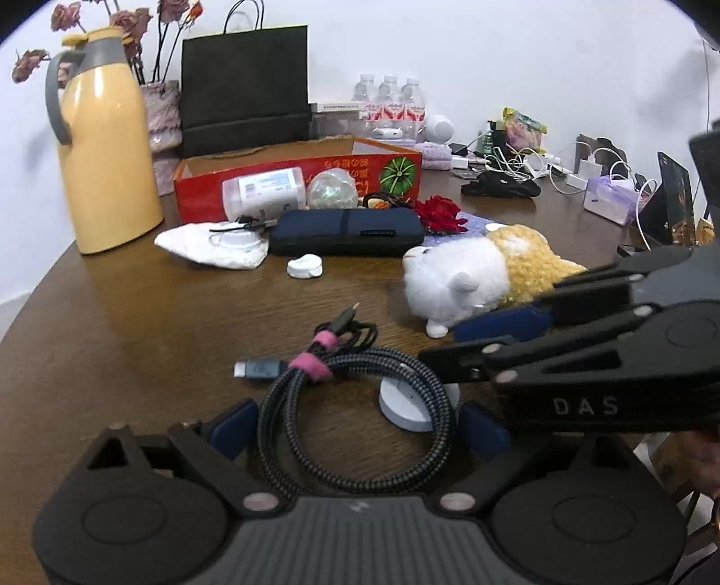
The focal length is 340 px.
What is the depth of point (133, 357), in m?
0.185
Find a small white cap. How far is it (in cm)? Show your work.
Location: (308, 267)
Edge pixels: (287, 266), (322, 266)
Apparent size = 322 - 287 = 35 px
True size ~ 2.8 cm
Depth = focal length * true size / apparent size = 340 * 2.8 / 35 = 27.2 cm
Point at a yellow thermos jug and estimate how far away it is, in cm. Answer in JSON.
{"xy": [111, 120], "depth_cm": 25.4}
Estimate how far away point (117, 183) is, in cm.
30.0
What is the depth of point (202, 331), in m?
0.208
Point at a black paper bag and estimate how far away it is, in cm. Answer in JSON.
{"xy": [243, 96], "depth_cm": 49.5}
